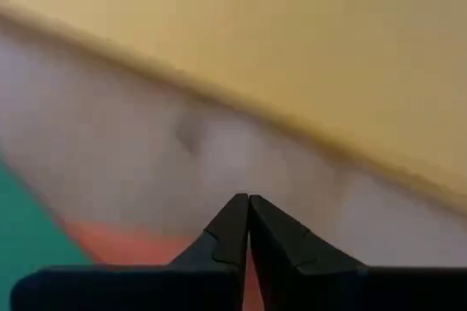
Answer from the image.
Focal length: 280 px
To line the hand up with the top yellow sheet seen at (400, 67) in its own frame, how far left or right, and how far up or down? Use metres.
Move the gripper 0.069 metres to the right and 0.051 metres up.
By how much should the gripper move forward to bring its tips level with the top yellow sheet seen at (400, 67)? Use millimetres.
About 31 millimetres.
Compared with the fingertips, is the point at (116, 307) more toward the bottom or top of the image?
The point at (116, 307) is closer to the bottom edge than the fingertips.
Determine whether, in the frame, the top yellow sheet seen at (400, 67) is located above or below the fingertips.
The top yellow sheet seen at (400, 67) appears above the fingertips in the frame.
